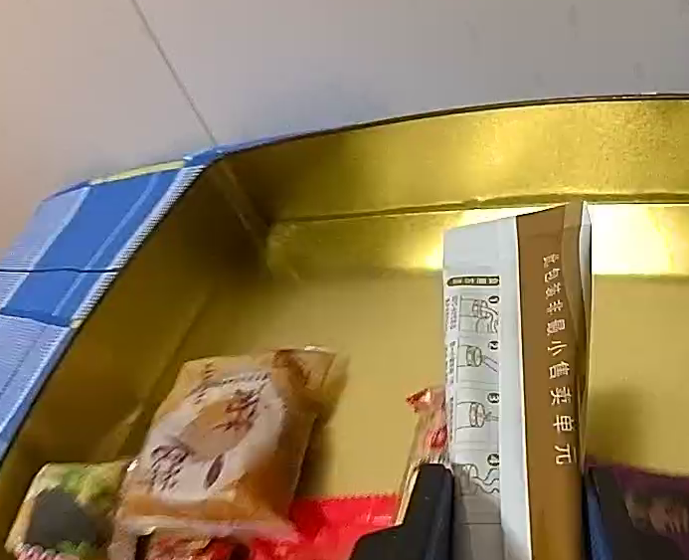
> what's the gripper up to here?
It looks to be picking up or placing a narrow carton in a container that also holds wrapped snacks.
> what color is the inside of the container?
shiny gold
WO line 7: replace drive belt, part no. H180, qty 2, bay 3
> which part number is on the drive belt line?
The drive belt's part number is H180.
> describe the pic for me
A gripper holds a slim printed carton over a gold-lined container with several wrapped snack packets in it, against a plain pale surface.
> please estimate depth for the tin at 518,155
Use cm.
Depth: 24.2 cm.
